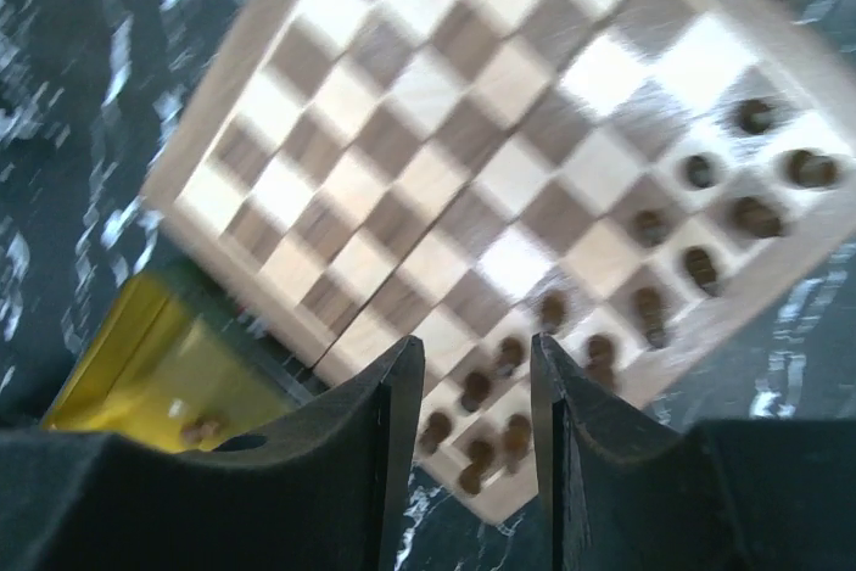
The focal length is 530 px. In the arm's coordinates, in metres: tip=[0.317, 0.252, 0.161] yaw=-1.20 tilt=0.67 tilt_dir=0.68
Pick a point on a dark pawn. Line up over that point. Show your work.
Dark pawn: at (476, 382)
Going straight down, the gripper lands at: (539, 263)
Error right in the image ≈ -0.034 m
Error up in the image ≈ -0.067 m
Image right, in the arm's axes = (cos(yaw), sin(yaw)) = (cos(-1.20), sin(-1.20)) = (0.362, -0.932)
Image up, in the arm's axes = (-sin(yaw), cos(yaw)) = (0.932, 0.362)
Move = error right × image right + error up × image up = -0.034 × (0.362, -0.932) + (-0.067) × (0.932, 0.362) = (-0.075, 0.007) m
Goal = tip + move = (0.317, 0.252) + (-0.075, 0.007) = (0.242, 0.259) m
Length of the move = √((-0.075)² + 0.007²) = 0.075 m
Lined up already (within 0.02 m)? 0.075 ≥ 0.02, so no
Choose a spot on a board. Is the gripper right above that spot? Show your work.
Board: at (466, 154)
Going straight down, the gripper lands at: (539, 263)
Error right in the image ≈ -0.035 m
Error up in the image ≈ 0.053 m
Image right, in the arm's axes = (cos(yaw), sin(yaw)) = (cos(-1.20), sin(-1.20)) = (0.362, -0.932)
Image up, in the arm's axes = (-sin(yaw), cos(yaw)) = (0.932, 0.362)
Move = error right × image right + error up × image up = -0.035 × (0.362, -0.932) + 0.053 × (0.932, 0.362) = (0.037, 0.052) m
Goal = tip + move = (0.317, 0.252) + (0.037, 0.052) = (0.354, 0.304) m
Length of the move = √(0.037² + 0.052²) = 0.064 m
Lined up (within 0.02 m)? 0.064 ≥ 0.02, so no
